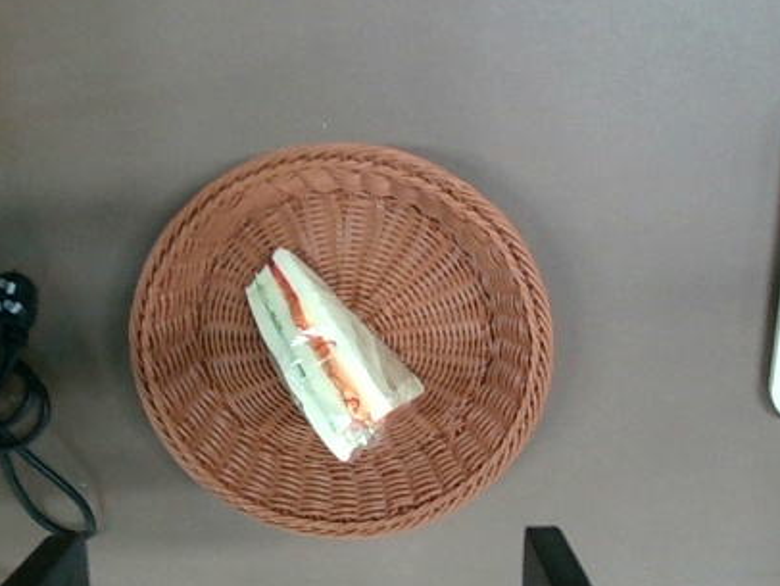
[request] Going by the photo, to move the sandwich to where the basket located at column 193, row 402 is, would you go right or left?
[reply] Left
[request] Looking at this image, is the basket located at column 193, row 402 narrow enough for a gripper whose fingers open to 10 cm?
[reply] No
